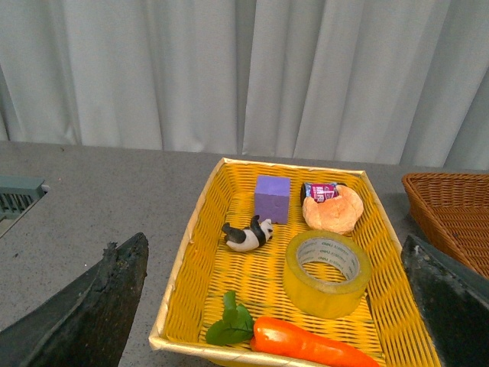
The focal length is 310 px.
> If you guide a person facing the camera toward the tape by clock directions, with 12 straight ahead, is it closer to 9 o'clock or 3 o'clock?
9 o'clock
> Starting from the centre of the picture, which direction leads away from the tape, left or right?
left
